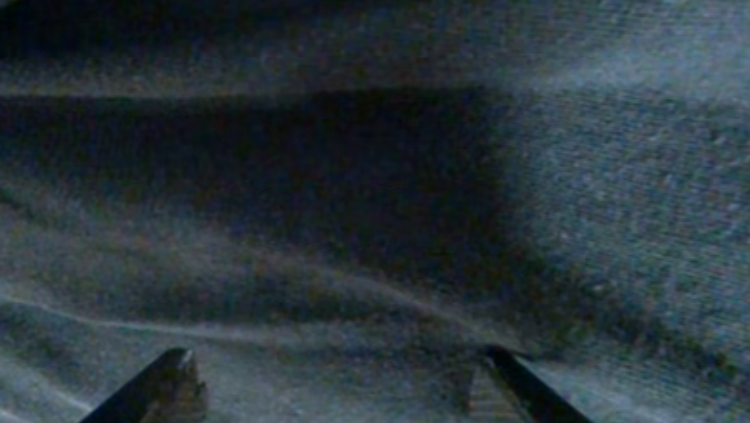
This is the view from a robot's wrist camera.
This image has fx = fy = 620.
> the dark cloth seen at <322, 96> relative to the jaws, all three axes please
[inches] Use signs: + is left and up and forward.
(0.1, 1.5, 0.8)
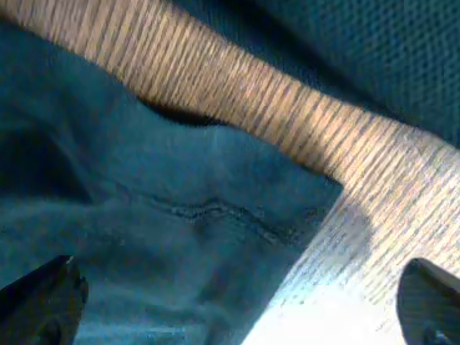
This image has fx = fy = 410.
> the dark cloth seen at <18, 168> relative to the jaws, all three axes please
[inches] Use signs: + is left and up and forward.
(2.3, 0.7, 0.8)
